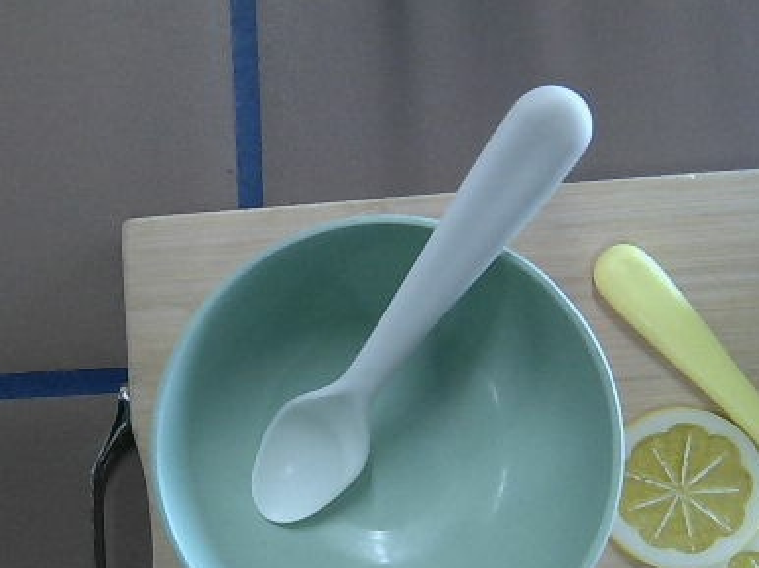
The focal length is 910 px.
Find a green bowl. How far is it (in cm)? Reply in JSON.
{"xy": [467, 535], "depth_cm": 30.3}
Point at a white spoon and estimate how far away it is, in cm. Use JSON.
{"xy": [313, 449], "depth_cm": 30.4}
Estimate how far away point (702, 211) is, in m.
0.334
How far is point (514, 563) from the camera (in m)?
0.282
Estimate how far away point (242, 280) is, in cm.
27.3
